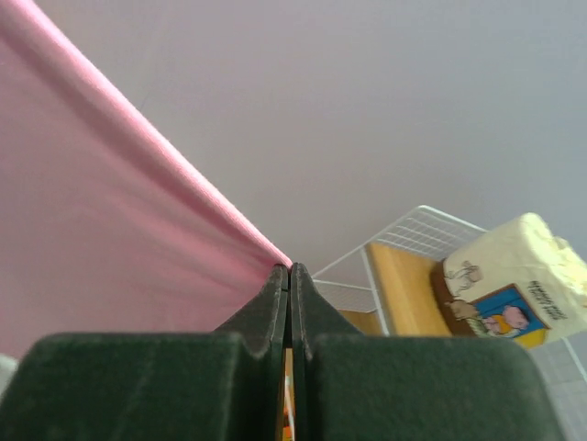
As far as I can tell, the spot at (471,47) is 40.6 cm from the camera.
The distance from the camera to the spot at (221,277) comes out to 15.0 cm.
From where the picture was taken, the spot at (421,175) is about 49.6 cm away.
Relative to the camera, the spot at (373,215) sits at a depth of 55.4 cm.
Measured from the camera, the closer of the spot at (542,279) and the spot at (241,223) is the spot at (241,223).
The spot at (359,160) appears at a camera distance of 52.4 cm.
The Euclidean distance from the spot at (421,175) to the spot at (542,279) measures 22.2 cm.
